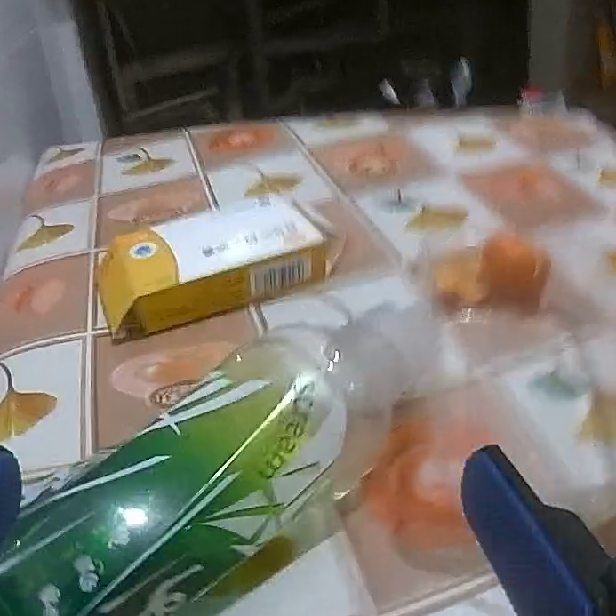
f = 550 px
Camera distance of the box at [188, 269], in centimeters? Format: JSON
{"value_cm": 30.2}

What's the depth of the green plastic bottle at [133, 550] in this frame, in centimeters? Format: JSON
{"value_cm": 14.1}

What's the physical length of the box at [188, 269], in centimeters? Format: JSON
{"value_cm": 13.9}

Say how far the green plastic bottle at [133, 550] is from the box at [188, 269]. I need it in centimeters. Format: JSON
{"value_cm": 18.4}

